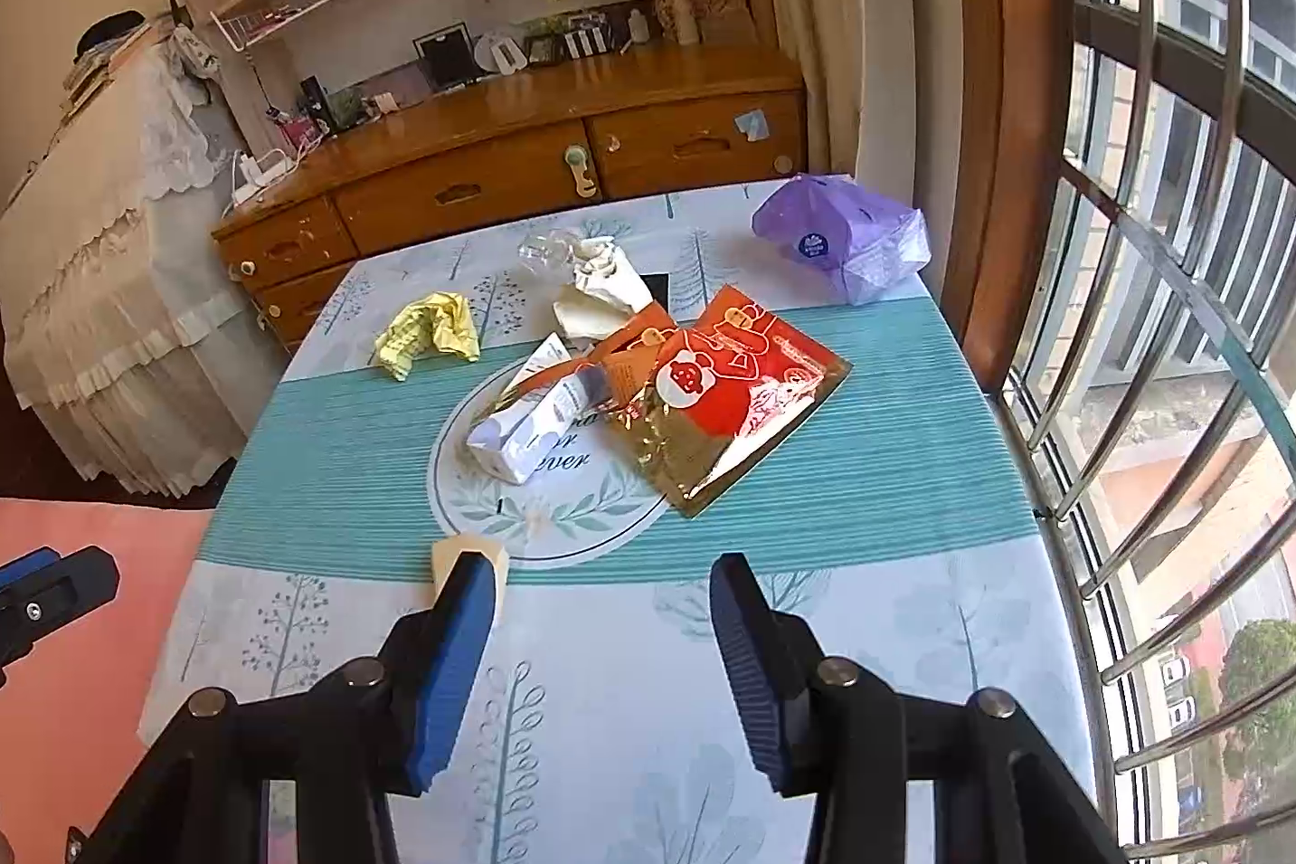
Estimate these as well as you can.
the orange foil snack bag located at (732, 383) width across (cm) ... 10.2
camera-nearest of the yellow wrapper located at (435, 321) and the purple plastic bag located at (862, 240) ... purple plastic bag
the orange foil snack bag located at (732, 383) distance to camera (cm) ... 36.4
